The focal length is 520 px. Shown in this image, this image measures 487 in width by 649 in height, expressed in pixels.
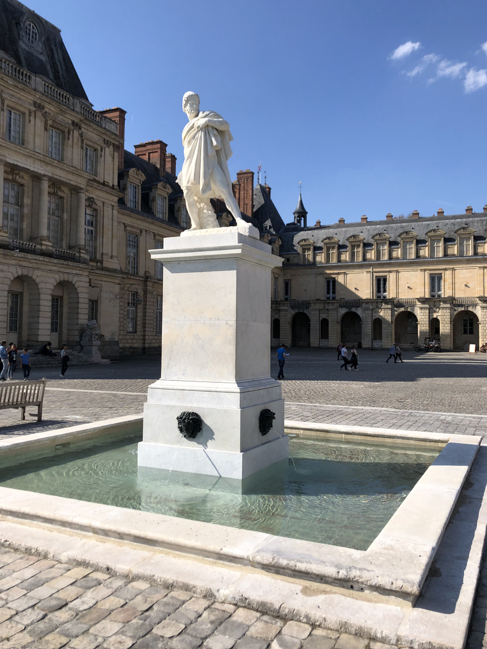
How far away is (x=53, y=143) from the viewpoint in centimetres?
2806

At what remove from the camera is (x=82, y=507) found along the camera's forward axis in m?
3.73

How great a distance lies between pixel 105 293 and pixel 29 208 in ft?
22.6

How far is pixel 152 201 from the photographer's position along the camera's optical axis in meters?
39.2

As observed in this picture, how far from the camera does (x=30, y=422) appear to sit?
890 centimetres

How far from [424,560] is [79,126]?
30831mm

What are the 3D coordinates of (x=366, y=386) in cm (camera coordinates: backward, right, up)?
(-1691, 399, -200)

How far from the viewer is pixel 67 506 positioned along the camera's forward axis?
12.3 ft

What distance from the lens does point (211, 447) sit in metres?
5.16

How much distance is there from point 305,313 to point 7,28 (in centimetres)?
3986

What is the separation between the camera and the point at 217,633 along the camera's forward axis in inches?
97.9

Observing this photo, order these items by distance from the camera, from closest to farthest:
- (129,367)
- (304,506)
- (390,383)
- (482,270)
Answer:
(304,506), (390,383), (129,367), (482,270)

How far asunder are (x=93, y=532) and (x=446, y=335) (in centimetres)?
5358

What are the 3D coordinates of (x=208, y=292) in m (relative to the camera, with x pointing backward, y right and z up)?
(-5.34, -0.36, 0.33)

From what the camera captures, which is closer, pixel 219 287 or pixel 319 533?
pixel 319 533

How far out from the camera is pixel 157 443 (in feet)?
17.8

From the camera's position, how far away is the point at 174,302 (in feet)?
18.1

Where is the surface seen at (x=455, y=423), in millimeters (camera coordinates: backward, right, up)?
(-9011, 3650, -1700)

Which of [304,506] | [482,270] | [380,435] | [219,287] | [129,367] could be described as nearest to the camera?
[304,506]

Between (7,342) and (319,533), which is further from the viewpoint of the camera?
(7,342)

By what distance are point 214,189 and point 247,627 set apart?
449 centimetres

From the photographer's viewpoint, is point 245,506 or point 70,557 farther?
point 245,506

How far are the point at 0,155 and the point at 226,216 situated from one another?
2567 centimetres
